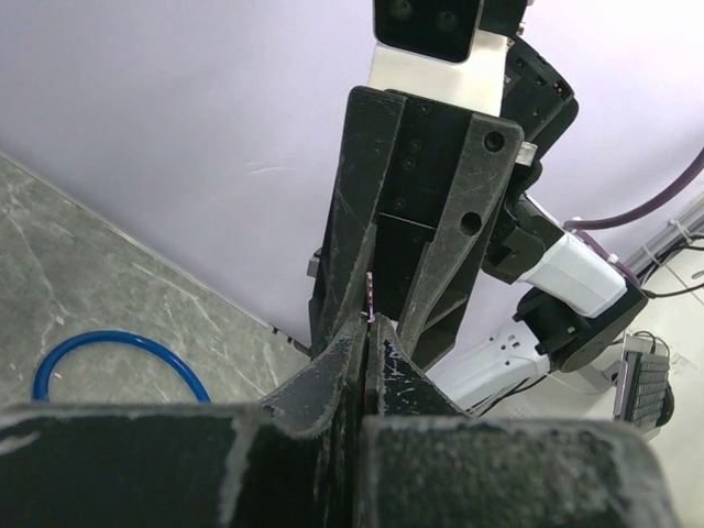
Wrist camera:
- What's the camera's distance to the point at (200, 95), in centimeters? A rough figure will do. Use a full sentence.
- The distance between the lens and the point at (200, 95) is 68cm.
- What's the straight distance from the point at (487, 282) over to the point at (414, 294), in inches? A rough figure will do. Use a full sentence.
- From the point at (487, 282) to the point at (414, 294) it is 25in.
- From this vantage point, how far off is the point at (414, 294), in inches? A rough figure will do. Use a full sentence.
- From the viewpoint of this photo, the point at (414, 294) is 7in away.
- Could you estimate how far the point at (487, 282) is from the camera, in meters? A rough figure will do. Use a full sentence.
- From the lens, the point at (487, 282) is about 0.79m away.
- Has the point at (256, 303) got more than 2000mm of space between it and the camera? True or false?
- False
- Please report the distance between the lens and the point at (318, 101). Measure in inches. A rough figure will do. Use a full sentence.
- The camera sees the point at (318, 101) at a depth of 27in.
